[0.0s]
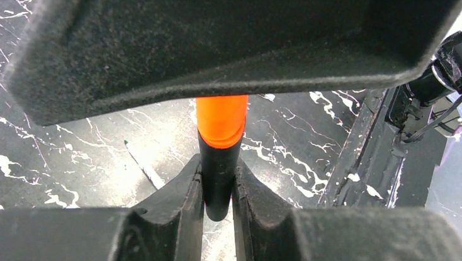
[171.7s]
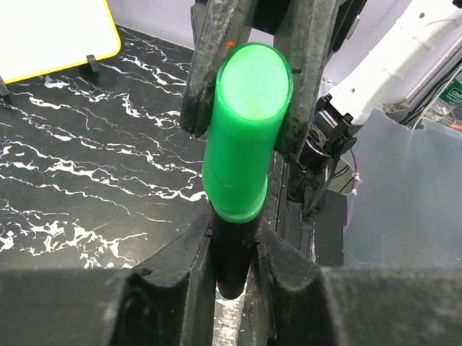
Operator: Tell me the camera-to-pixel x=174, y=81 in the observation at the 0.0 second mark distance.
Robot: Pixel x=174, y=81 in the observation at the 0.0 second mark sits about 5.4 cm away.
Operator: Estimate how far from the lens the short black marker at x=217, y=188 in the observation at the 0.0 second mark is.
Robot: Somewhere near 11.4 cm.
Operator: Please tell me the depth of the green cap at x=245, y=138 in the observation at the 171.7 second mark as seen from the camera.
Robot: Approximately 6.1 cm.
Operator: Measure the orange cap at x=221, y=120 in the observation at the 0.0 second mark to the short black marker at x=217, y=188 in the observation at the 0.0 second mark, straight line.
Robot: I'd say 4.4 cm.
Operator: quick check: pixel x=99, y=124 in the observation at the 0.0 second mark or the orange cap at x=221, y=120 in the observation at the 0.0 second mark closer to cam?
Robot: the orange cap at x=221, y=120 in the observation at the 0.0 second mark
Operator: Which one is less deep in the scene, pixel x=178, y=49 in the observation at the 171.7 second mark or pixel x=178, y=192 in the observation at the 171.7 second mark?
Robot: Pixel x=178, y=192 in the observation at the 171.7 second mark is nearer the lens.
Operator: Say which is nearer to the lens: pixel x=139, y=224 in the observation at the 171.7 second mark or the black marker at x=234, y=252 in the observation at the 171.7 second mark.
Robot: The nearer one is the black marker at x=234, y=252 in the observation at the 171.7 second mark.
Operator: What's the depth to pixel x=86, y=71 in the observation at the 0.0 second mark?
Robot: It's 4.5 cm away.
